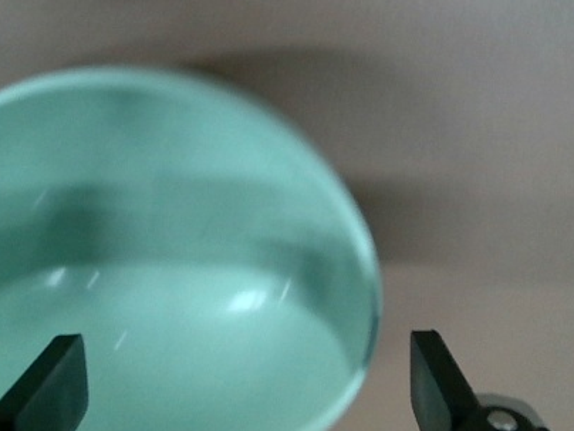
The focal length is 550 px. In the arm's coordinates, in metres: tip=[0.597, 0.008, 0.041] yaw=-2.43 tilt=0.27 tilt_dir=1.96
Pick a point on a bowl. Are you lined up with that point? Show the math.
Bowl: pixel (135, 265)
Spot straight below the gripper: (265, 259)
Error right in the picture: about -0.049 m
Error up in the picture: about -0.004 m
Picture right, in the arm's axes = (cos(yaw), sin(yaw)) = (cos(-2.43), sin(-2.43)) = (-0.757, -0.653)
Picture up, in the arm's axes = (-sin(yaw), cos(yaw)) = (0.653, -0.757)
Move = error right * picture right + error up * picture up = -0.049 * (-0.757, -0.653) + (-0.004) * (0.653, -0.757) = (0.034, 0.035) m
Goal = tip + move = (0.597, 0.008) + (0.034, 0.035) = (0.631, 0.043) m
Length of the move = sqrt(0.034^2 + 0.035^2) = 0.049 m
Lined up (within 0.02 m)? 0.049 >= 0.02, so no
